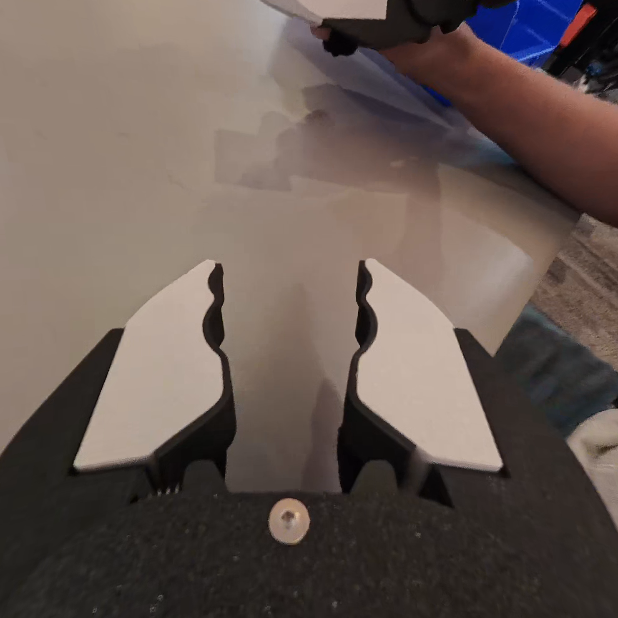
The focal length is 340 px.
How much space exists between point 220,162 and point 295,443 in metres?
0.191

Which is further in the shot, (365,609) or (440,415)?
(440,415)

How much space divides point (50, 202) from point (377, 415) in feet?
0.691

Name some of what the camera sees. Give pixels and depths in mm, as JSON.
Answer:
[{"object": "bare grey table", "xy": [67, 147], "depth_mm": 199}]

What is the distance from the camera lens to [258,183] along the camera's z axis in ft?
0.772

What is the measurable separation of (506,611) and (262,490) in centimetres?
12.5

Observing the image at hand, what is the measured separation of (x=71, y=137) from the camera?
0.204 metres

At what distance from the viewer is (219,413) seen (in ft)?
0.230

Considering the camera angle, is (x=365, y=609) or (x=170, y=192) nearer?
(x=365, y=609)

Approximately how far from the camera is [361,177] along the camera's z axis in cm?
27.2

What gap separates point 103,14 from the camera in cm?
26.9

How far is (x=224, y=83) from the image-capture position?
0.905 feet

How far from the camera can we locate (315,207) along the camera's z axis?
241 millimetres

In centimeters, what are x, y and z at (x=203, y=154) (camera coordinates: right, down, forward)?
(-7.6, -11.2, 23.1)

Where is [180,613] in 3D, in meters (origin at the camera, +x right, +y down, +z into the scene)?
(-0.016, 0.037, 0.043)

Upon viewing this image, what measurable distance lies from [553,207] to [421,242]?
18.2 cm

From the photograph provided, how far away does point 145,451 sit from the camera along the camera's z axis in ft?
0.205

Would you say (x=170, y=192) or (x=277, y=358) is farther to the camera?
(x=170, y=192)
